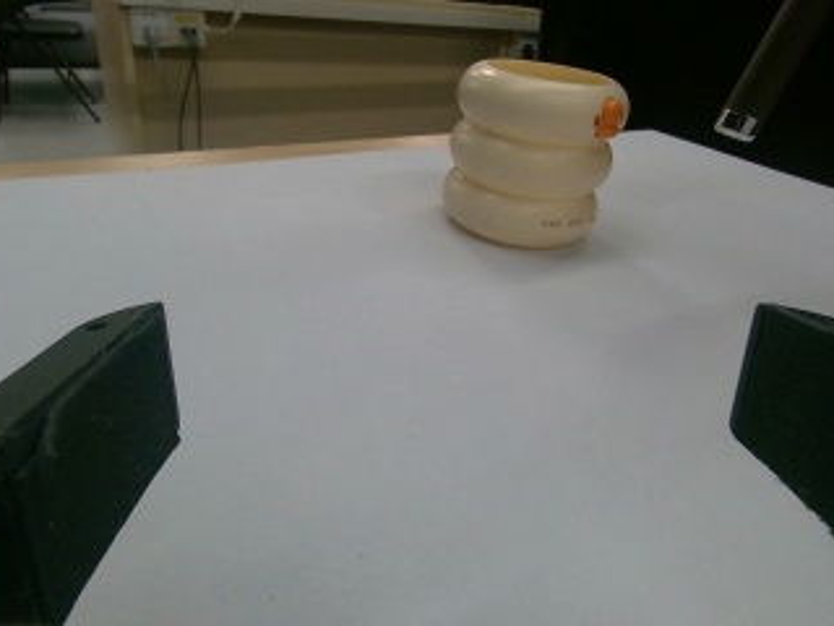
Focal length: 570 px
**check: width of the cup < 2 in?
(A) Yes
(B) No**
B

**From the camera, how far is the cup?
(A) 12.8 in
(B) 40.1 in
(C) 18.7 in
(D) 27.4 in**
A

